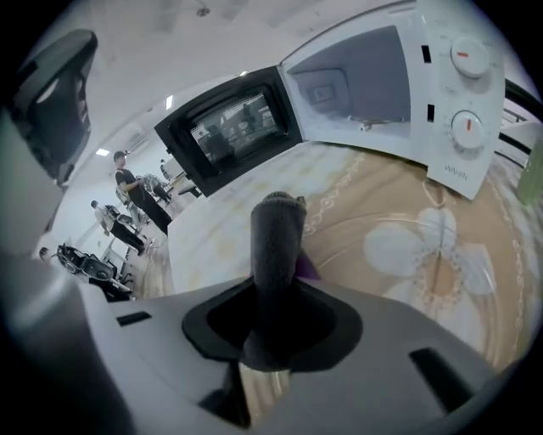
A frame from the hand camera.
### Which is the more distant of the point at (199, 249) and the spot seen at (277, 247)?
The point at (199, 249)

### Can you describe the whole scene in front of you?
A microwave with its door open stands on a table covered with a flower-patterned tablecloth, and a dark, elongated object is between the gripper's jaws. Beyond the table is a bright room with white walls, where people are standing near some equipment.

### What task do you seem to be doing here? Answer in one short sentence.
I seem to be using or loading a microwave whose door is open.

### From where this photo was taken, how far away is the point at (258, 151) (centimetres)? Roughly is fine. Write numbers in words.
Thirty-six centimetres

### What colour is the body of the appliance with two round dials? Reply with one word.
White

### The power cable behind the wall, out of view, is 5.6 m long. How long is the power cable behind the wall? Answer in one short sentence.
The power cable behind the wall is 5.6 m long.

